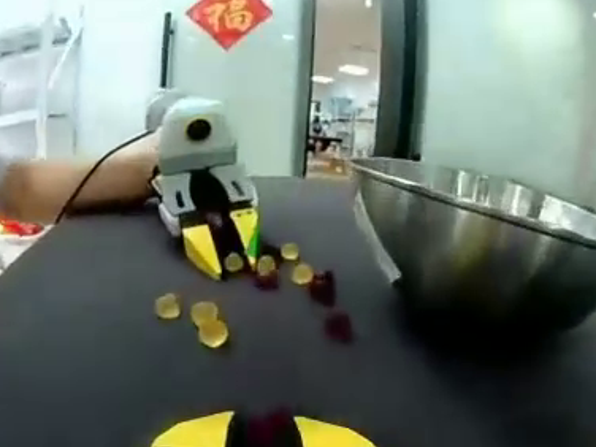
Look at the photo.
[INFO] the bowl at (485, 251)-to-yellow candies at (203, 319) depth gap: 4cm
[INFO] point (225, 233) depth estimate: 27cm
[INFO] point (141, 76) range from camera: 158cm
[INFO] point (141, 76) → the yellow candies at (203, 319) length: 183cm
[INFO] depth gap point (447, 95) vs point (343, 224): 32cm
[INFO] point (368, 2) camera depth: 178cm
